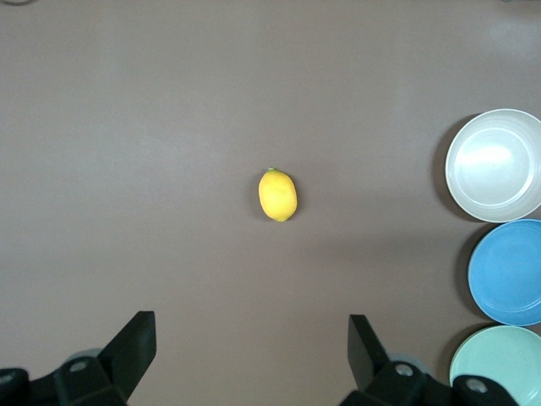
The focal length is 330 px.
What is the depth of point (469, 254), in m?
0.604
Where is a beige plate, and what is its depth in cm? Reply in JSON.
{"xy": [496, 164], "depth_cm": 57.9}
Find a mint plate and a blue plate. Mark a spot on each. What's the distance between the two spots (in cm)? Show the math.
Mint plate: pixel (498, 367), depth: about 60.9 cm
Blue plate: pixel (509, 273), depth: about 59.8 cm
Gap across the image: about 17.9 cm
Depth gap = 60.9 - 59.8 = 1.1 cm
Total distance = sqrt(gap across the image^2 + depth gap^2) = sqrt(17.9^2 + 1.1^2) = 17.9 cm
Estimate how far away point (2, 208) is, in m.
0.594
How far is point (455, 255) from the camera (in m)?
0.604
